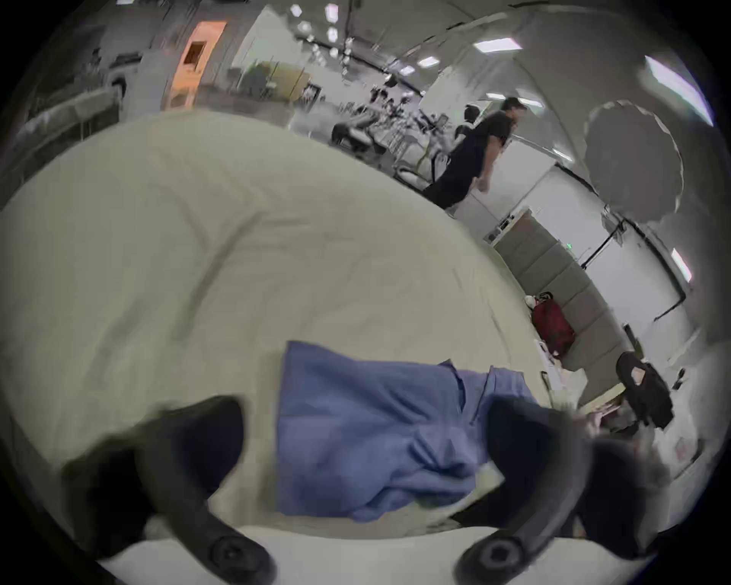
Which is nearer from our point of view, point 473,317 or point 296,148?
point 473,317

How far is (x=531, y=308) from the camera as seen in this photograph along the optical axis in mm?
872

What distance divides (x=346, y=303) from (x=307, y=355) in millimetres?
102

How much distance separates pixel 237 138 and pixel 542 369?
1.20m

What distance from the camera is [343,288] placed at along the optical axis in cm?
28.2

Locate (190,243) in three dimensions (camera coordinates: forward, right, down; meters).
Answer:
(0.193, -0.203, -0.058)

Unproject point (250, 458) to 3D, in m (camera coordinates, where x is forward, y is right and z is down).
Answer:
(0.113, -0.085, 0.122)

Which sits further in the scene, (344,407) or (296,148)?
(296,148)

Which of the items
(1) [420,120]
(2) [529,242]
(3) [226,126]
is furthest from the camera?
(1) [420,120]

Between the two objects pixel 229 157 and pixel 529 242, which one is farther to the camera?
pixel 529 242

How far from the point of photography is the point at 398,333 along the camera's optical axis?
28.3 centimetres

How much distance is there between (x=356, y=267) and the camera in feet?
1.07

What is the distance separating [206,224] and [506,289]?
0.98 m

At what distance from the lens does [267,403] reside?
5.87 inches

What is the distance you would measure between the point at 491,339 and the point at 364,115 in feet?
12.64

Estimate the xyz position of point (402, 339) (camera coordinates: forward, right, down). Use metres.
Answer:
(0.281, 0.048, 0.061)

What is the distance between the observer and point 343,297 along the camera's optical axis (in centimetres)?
27.2

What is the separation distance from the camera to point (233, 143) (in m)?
0.42

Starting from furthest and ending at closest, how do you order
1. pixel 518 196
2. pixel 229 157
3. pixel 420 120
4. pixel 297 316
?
pixel 518 196 → pixel 420 120 → pixel 229 157 → pixel 297 316

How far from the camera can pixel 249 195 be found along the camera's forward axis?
306mm

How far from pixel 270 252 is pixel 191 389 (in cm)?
18.3

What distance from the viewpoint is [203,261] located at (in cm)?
19.1

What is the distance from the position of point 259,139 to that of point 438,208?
0.91 metres
